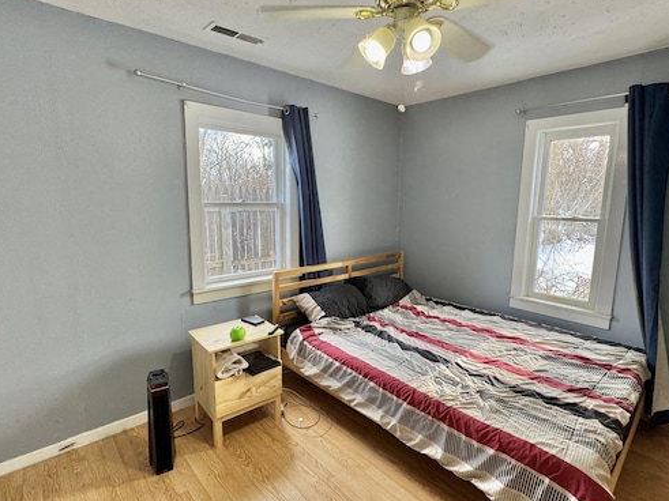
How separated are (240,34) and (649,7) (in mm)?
2208

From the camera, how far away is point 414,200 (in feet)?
12.0

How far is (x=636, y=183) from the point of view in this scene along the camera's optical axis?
7.31 ft

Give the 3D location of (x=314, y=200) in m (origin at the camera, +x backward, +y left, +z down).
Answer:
(-2.90, 0.17, -0.42)

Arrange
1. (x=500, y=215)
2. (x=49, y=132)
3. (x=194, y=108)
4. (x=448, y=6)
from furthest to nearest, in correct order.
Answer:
(x=500, y=215) → (x=194, y=108) → (x=49, y=132) → (x=448, y=6)

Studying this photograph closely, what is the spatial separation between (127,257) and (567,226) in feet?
10.4

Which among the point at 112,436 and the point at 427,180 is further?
the point at 427,180

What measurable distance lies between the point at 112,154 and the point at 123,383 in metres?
1.42

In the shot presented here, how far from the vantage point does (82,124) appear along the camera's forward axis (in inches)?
76.7

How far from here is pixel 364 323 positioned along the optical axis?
274 cm

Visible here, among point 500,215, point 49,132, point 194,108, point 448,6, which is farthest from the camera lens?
point 500,215

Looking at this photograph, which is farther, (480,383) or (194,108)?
(194,108)

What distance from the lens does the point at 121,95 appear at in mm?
2062

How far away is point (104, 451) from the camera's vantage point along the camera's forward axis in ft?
6.69

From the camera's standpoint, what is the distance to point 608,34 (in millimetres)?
2017

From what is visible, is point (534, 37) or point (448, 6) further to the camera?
point (534, 37)

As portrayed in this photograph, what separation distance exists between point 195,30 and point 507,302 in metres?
3.11

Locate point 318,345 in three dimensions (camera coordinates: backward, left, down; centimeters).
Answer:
(-239, 11, 66)

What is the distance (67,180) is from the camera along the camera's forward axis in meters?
1.92

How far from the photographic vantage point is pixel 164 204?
7.42 ft

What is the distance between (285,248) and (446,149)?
6.03 feet

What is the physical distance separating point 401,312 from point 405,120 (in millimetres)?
2057

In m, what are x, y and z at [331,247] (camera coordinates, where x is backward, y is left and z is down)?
(-3.29, 0.02, -0.03)
